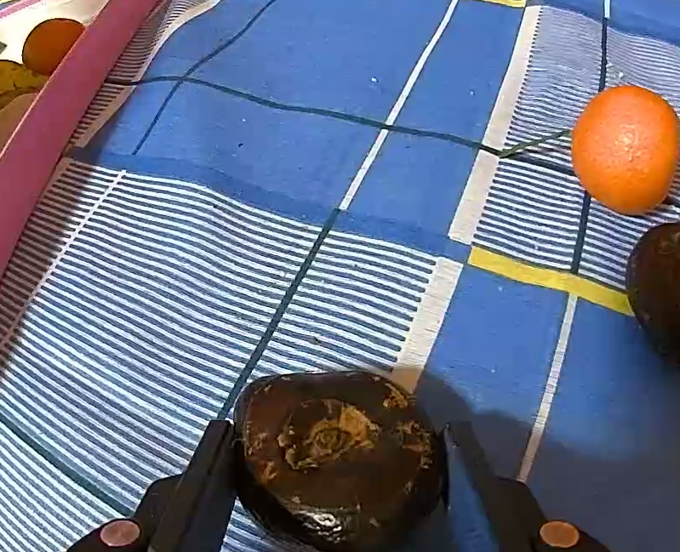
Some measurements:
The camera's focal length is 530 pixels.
Of the two, the orange-brown fruit near (54,42) and the orange near (628,147), which one is farther back? -> The orange-brown fruit.
Of the two, the blue checked tablecloth near (313,108) and the point at (679,466), which one is farther back? -> The blue checked tablecloth near (313,108).
Of the two, the box near (7,244) and the dark fruit near (340,462), which one is farther back? -> The box.
Of the two, the point at (225,361) and the point at (253,440), which one is farther back? -> The point at (225,361).
